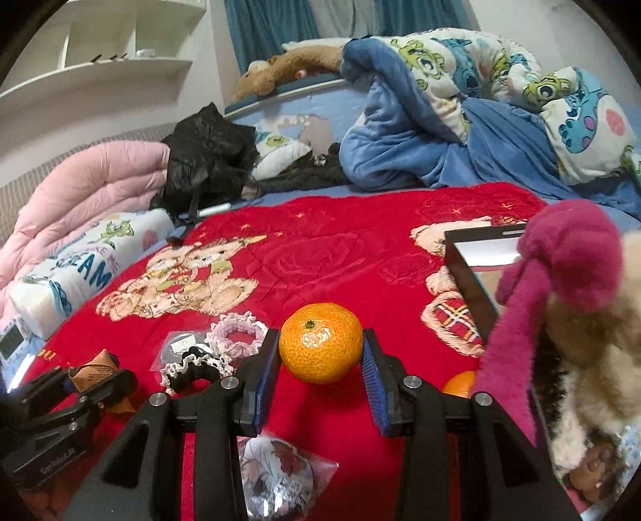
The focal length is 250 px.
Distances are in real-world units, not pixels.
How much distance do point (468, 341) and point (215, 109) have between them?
1.59m

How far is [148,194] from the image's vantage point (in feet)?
2.90

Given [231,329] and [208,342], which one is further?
[231,329]

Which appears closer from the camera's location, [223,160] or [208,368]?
[208,368]

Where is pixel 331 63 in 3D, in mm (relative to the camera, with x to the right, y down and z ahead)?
(54, -949, 825)

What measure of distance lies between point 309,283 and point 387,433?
232 millimetres

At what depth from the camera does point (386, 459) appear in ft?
0.34

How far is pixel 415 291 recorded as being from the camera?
0.759 ft

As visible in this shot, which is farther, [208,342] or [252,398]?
[208,342]

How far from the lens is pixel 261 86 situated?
0.94 m

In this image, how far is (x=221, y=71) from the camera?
106.1cm

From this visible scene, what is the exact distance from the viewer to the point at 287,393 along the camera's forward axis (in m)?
0.16

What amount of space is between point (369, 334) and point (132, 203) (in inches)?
45.09

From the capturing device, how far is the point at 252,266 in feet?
1.20

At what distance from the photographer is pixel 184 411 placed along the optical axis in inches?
2.52

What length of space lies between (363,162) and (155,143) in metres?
0.97

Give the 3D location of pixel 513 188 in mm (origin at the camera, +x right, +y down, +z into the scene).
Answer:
(446, -192, 411)
